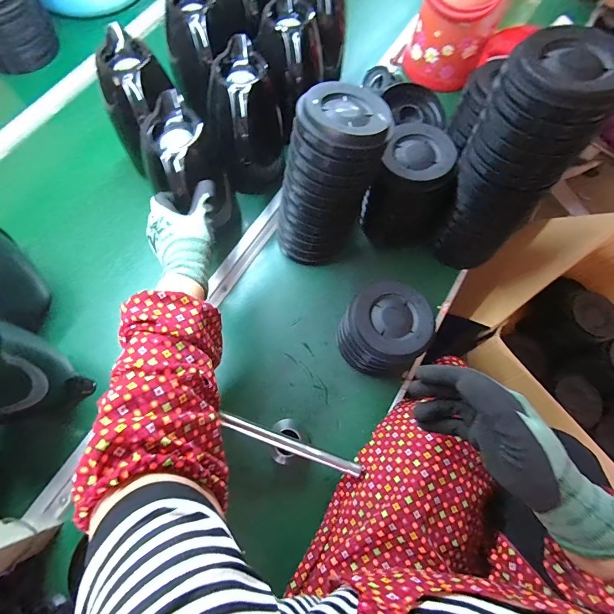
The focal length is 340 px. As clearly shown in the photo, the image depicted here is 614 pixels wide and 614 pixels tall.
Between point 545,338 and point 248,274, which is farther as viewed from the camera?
point 545,338

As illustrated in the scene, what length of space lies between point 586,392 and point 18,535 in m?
1.094

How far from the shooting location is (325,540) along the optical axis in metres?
0.432

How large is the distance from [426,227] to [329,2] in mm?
411

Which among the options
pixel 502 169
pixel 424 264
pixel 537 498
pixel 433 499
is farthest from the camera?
pixel 424 264

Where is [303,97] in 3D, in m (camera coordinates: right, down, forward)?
(-0.005, -0.257, 0.425)

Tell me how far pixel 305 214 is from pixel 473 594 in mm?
463

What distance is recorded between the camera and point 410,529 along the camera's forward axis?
378 millimetres

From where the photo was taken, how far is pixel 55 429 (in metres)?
0.550

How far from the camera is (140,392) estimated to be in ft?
0.948

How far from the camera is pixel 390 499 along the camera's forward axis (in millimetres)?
404

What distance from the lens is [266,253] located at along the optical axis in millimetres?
609

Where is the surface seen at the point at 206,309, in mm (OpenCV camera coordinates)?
(-109, 2, 365)

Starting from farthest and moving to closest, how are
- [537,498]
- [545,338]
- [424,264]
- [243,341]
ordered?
[545,338]
[424,264]
[243,341]
[537,498]

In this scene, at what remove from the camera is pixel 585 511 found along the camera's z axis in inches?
11.13

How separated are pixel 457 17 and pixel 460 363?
2.023 ft

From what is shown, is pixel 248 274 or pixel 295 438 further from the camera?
pixel 248 274

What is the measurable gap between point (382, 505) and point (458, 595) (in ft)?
0.507

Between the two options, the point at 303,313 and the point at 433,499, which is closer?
the point at 433,499

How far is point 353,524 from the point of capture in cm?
42.4

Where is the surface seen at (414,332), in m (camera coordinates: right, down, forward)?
(0.147, 0.035, 0.474)

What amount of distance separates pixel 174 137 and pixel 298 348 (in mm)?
361

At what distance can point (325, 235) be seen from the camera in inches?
22.40
